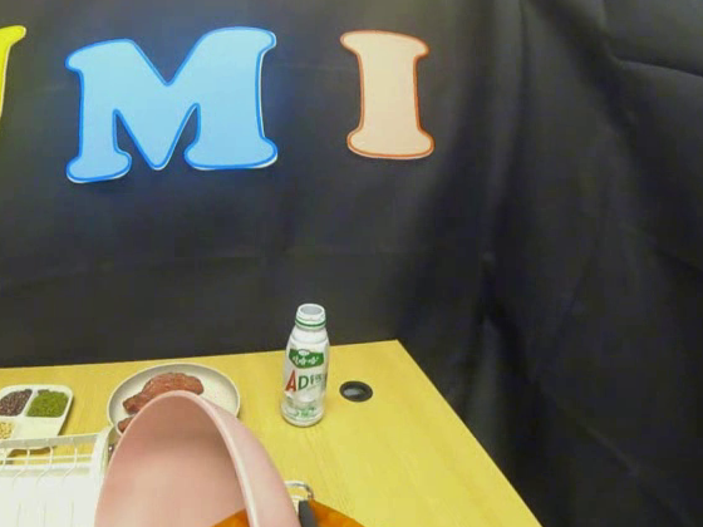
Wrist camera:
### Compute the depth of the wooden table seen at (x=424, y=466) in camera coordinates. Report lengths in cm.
Around 48.8 centimeters.

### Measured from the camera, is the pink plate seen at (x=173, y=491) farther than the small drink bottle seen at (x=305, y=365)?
No.

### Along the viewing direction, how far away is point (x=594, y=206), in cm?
Close to 66.8 centimeters.

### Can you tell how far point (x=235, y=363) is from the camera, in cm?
71.8 centimeters.

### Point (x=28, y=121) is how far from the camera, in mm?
Looks like 488 millimeters.

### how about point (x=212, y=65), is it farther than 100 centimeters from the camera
No.

